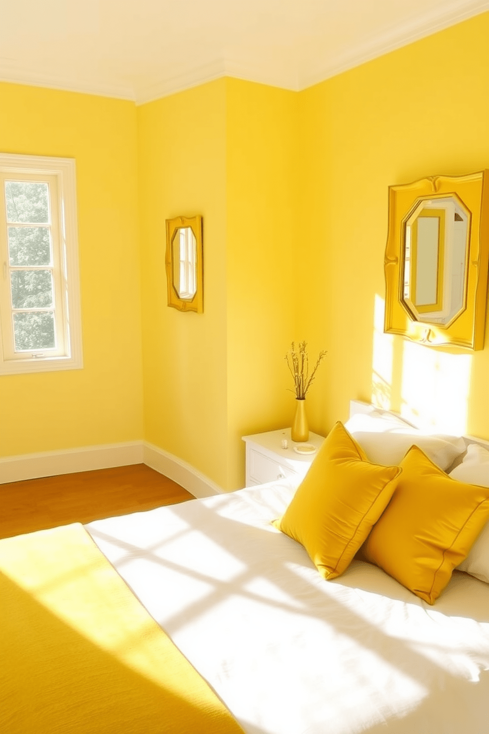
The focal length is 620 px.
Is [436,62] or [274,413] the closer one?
[436,62]

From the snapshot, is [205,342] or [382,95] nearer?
[382,95]

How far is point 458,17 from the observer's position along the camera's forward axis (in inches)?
105

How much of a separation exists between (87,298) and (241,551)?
2.69 metres

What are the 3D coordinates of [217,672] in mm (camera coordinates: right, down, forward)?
(-72, 805, 1639)

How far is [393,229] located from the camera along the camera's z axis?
3.05m

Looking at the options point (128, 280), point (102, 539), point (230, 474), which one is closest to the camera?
point (102, 539)

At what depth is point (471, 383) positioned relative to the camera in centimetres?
275

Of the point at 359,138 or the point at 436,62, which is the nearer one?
the point at 436,62

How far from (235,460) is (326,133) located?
6.53 feet

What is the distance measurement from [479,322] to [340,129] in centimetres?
144

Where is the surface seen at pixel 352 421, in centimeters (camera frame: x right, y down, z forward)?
(53, 26, 304)

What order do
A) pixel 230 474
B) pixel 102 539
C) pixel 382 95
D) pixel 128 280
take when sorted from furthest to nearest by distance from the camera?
pixel 128 280 > pixel 230 474 > pixel 382 95 > pixel 102 539

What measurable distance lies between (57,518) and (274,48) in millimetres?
2955

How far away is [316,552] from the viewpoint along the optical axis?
2189mm

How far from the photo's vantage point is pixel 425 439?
255 cm

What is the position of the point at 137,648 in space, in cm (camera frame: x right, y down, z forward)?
(-30, 78, 172)

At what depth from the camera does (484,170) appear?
2535mm

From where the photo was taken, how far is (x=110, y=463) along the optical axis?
4680mm

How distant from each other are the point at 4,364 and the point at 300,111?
2.53m

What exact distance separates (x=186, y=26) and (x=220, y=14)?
10.2 inches

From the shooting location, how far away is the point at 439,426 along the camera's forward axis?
2.94m

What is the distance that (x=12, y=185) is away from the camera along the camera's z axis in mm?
4160
